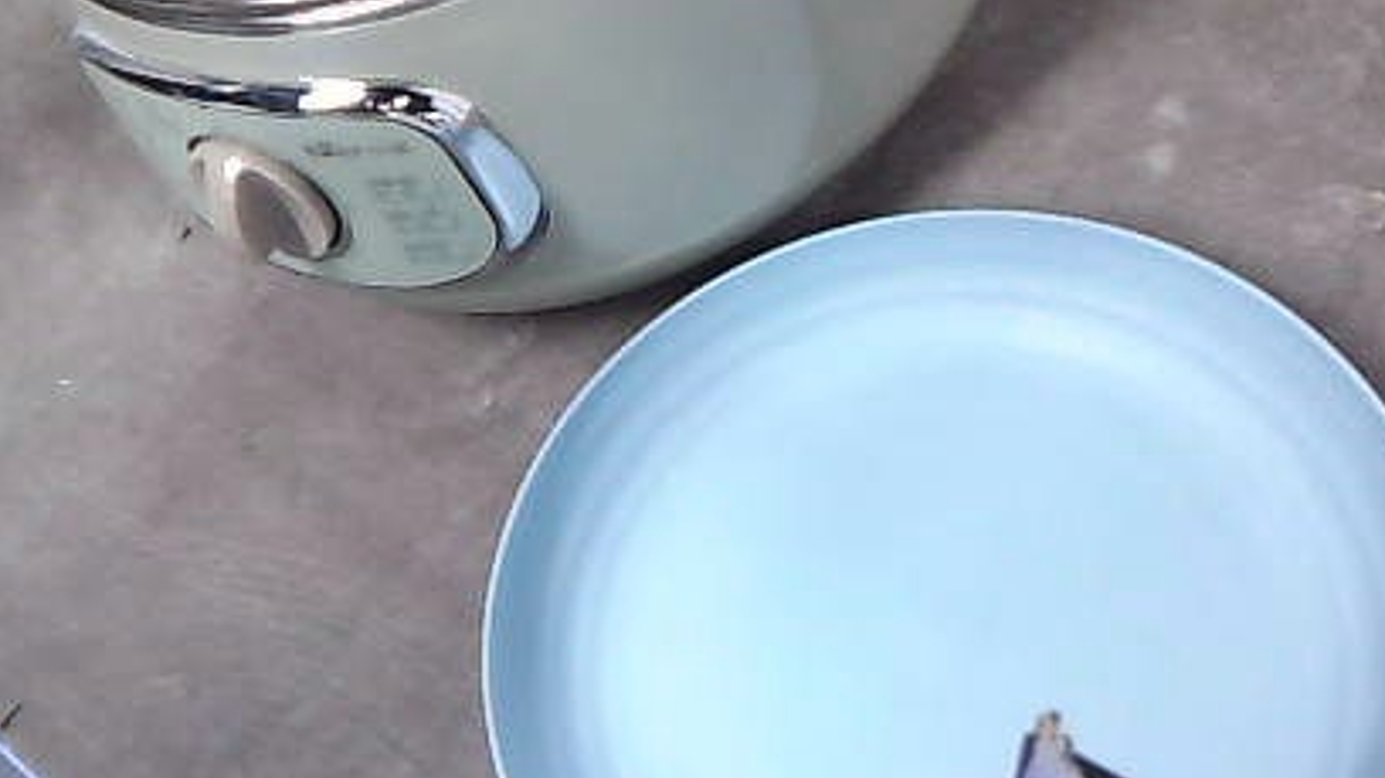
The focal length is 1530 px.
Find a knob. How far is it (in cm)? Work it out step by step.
Location: (266, 208)
Edge pixels: (190, 156), (332, 251)
Apparent size = √((332 - 190)² + (251 - 156)²) = 171 px
Real size ≈ 3.9 cm
Depth = focal length × real size / apparent size = 1530 × 3.9 / 171 = 34.9 cm
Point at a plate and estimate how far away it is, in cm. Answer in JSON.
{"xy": [952, 473], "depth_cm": 36.1}
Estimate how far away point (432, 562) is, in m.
0.406
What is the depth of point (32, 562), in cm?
45.3
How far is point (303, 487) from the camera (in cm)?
43.0
